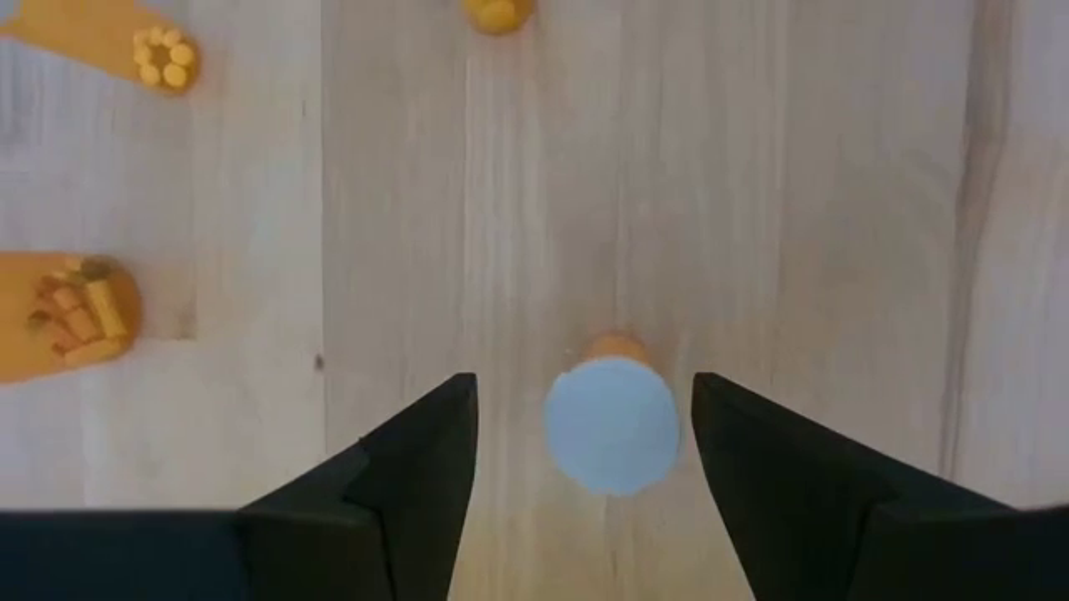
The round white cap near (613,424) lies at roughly 10 centimeters from the camera.
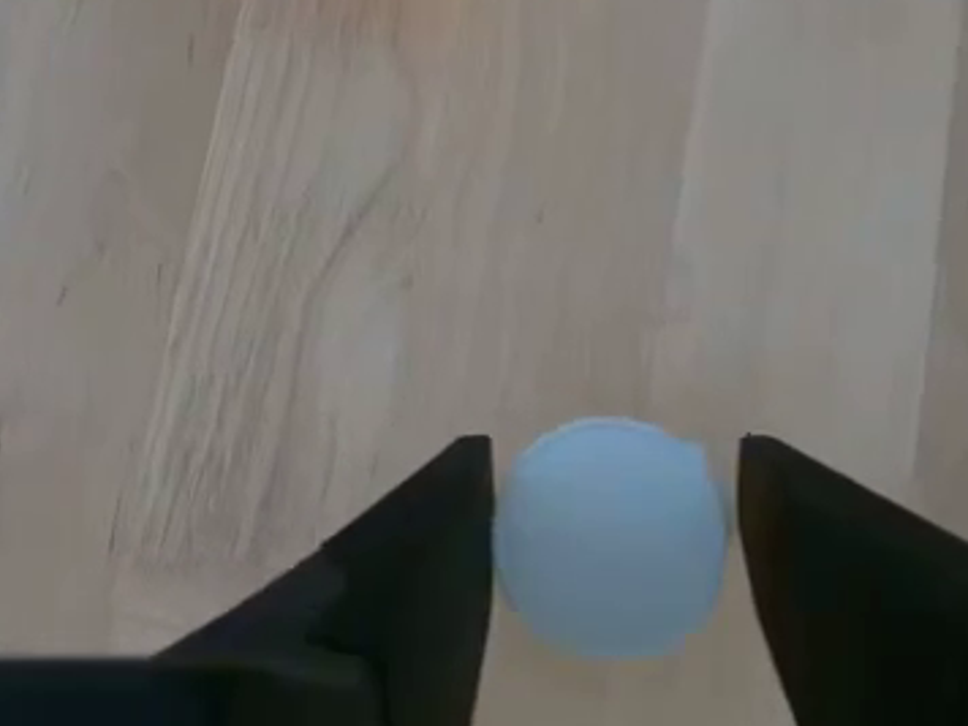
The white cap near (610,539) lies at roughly 9 centimeters from the camera.
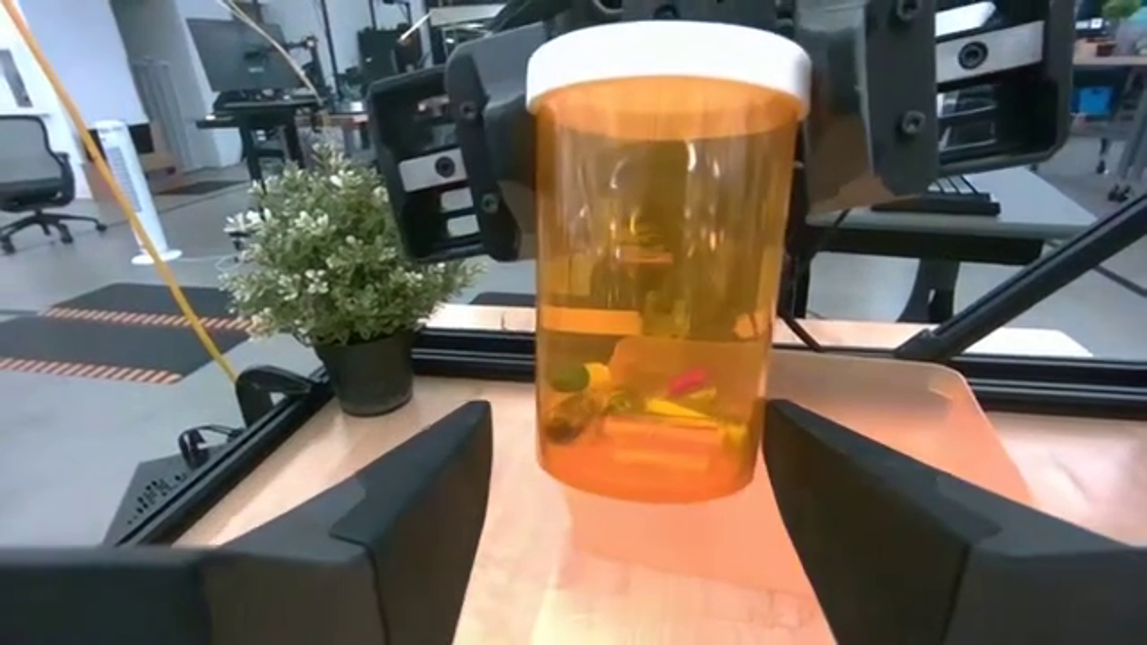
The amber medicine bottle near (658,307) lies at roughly 8 centimeters from the camera.
